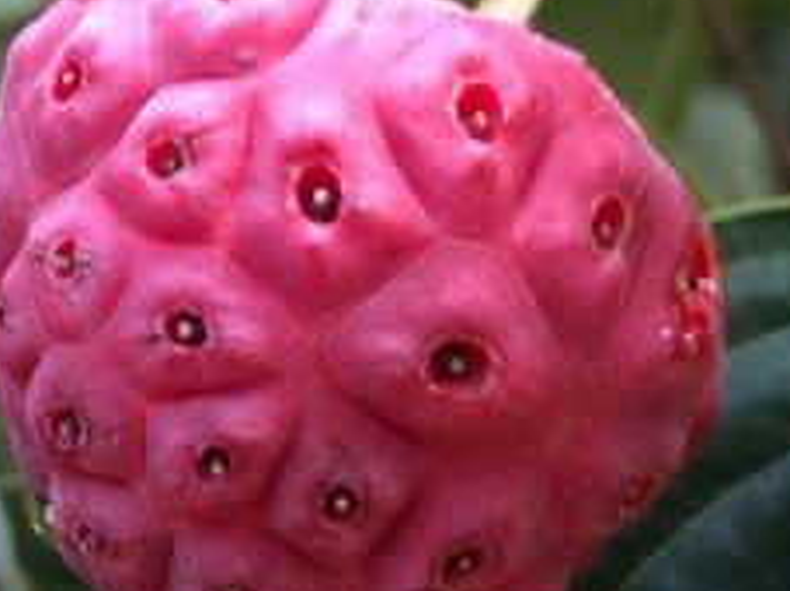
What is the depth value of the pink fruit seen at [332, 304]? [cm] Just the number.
14
